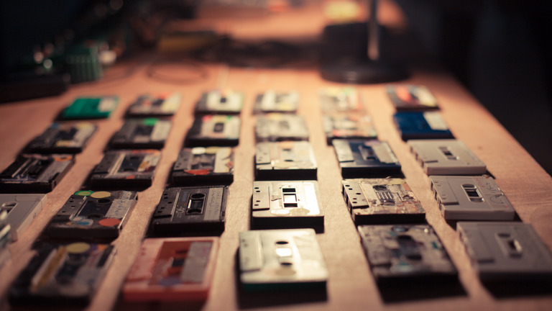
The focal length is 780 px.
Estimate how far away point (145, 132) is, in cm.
88.4
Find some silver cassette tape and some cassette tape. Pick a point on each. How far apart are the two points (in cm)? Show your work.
Silver cassette tape: pixel (280, 260), depth ≈ 61.1 cm
Cassette tape: pixel (62, 274), depth ≈ 60.0 cm
Difference across the image ≈ 16.8 cm
Depth difference = 61.1 − 60.0 = 1.1 cm
Distance = √(difference across the image² + depth difference²) = √(16.8² + 1.1²) = 16.8 cm
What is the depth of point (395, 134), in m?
0.884
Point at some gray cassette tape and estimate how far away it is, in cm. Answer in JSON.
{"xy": [471, 198], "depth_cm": 69.9}
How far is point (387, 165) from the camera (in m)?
0.771
